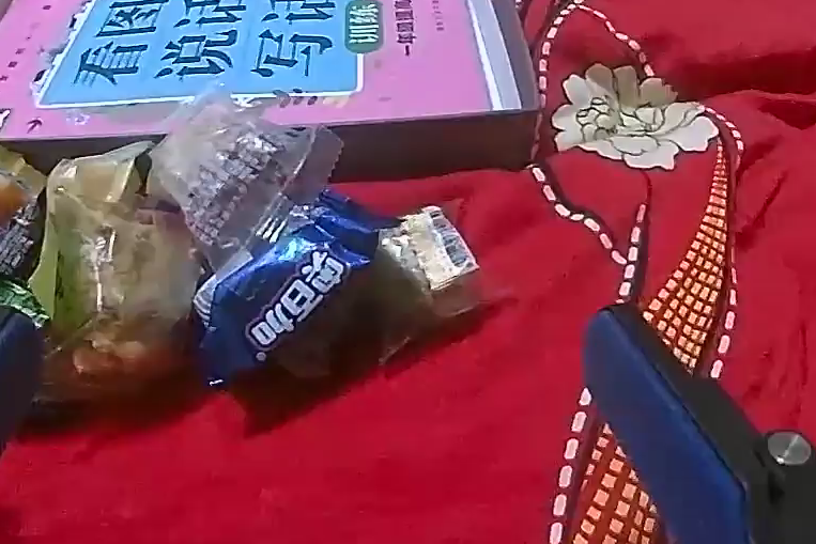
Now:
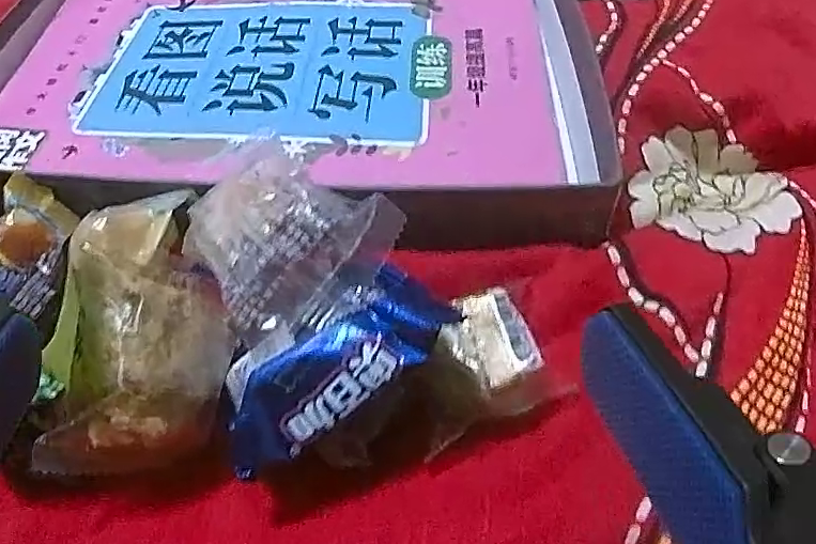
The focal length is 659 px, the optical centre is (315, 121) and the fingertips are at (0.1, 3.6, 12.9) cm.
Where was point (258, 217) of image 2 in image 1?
[211, 149]
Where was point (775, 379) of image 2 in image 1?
[701, 278]
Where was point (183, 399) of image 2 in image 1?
[156, 322]
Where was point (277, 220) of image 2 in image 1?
[229, 149]
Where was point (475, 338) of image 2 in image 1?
[415, 249]
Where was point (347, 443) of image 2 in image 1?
[307, 351]
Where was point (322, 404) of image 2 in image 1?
[281, 310]
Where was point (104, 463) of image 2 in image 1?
[88, 388]
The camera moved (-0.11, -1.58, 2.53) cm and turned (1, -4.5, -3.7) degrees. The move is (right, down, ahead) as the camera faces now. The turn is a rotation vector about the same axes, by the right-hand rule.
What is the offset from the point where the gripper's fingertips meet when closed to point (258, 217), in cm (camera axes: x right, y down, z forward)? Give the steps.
In image 1: (211, 149)
Lens distortion: small
Without the rotation = (211, 149) rotated by (-1, 4.5, 3.7) degrees = (261, 155)
Parallax in y = 155 - 217 = -62 px
Pixels from centre = 155 - 121 = 34 px
Depth = (focal length * move down - pixels from centre * move ahead) / parallax = (659 * (-1.58) - 34 * 2.53) / (-62) = (-1041.22 - 86.02) / (-62) = -1127.24 / (-62) = 18.2 cm
Right of the camera = (x - centre x) * depth / focal length = (258 - 315) * 18.2 / 659 = -1.6 cm
Down from the camera = (y - centre y) * depth / focal length = (217 - 121) * 18.2 / 659 = 2.7 cm
Offset = (right, down, depth) - fingertips = (-1.6, 2.7, 18.2) - (0.1, 3.6, 12.9) = (-1.7, -0.9, 5.3) cm
Would the fingertips close on that exact spot? no
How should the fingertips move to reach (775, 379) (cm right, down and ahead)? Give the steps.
In image 1: (701, 278)
Lens distortion: too large to triangulate
Depth by eye ~ 16.4 cm
Right of the camera ~ 15.1 cm
Down from the camera ~ 8.5 cm
Offset = (right, down, depth) - fingertips = (15.1, 8.5, 16.4) - (0.1, 3.6, 12.9) = (15.0, 4.9, 3.5) cm
Would the fingertips close on that exact spot? no
